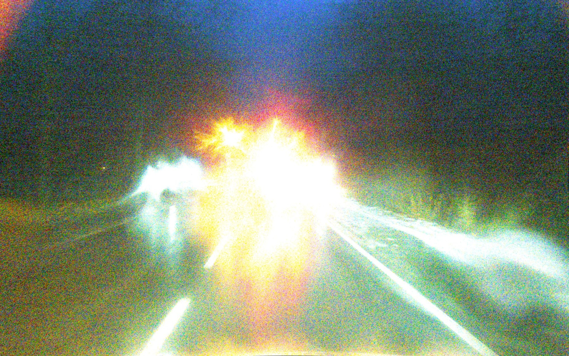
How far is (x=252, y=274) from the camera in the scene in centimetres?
749

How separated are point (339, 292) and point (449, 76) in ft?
46.0

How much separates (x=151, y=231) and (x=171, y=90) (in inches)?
400

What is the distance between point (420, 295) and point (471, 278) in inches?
61.3

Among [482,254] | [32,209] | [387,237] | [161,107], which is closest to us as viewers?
[482,254]

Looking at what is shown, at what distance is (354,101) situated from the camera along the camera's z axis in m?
40.5

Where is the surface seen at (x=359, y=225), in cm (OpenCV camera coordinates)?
(203, 136, 1370)

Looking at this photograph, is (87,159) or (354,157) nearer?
(87,159)

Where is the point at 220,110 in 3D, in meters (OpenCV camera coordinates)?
(-9.87, -8.75, 68.36)

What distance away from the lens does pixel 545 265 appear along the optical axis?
25.9ft

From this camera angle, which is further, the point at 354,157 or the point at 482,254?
the point at 354,157

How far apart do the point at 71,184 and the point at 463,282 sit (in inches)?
605

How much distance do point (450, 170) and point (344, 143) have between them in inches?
682

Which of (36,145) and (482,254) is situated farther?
(36,145)

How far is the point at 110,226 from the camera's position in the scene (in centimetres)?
1320

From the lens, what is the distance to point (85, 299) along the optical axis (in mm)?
5888

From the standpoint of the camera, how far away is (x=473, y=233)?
11.5 m

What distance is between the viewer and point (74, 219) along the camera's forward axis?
46.6 ft

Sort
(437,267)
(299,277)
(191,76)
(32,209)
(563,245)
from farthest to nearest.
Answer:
(191,76) → (32,209) → (563,245) → (437,267) → (299,277)

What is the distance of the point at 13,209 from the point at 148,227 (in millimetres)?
16723

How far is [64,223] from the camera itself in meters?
13.1

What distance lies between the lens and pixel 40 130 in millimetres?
16123

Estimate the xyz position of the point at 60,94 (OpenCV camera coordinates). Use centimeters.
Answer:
(-850, -283, 1774)
